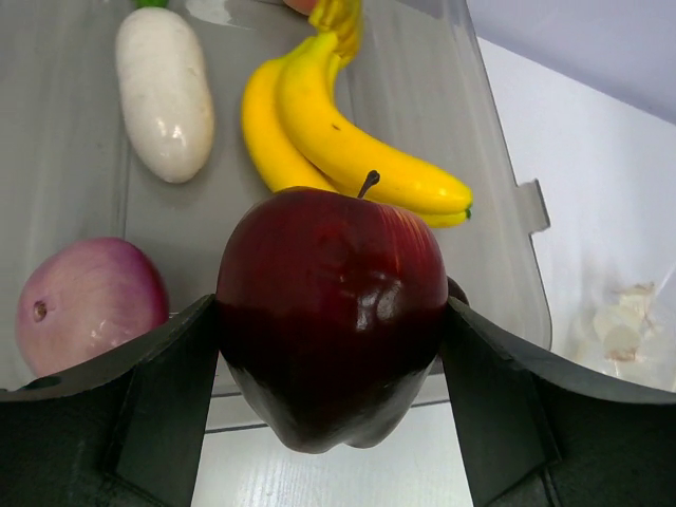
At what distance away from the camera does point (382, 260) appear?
11.0 centimetres

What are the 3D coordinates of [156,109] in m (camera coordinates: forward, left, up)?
(0.248, 0.111, 0.090)

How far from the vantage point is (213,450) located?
0.785 ft

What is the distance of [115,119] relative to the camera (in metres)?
0.287

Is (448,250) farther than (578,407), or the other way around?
(448,250)

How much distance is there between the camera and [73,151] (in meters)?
0.269

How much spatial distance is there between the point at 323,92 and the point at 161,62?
103mm

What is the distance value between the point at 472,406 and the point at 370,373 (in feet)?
0.102

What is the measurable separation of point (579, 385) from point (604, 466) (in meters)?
0.015

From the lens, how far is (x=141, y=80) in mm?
249

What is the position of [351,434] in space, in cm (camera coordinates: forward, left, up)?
(12.7, -0.4, -5.5)

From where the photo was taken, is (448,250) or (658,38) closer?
(448,250)

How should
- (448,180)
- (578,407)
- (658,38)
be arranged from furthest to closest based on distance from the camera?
1. (658,38)
2. (448,180)
3. (578,407)

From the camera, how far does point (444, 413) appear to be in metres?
0.291

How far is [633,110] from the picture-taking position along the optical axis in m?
0.504

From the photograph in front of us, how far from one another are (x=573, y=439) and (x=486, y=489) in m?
0.048

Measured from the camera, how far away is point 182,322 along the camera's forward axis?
0.116m

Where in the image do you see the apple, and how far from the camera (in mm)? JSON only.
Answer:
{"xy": [330, 317], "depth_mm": 106}
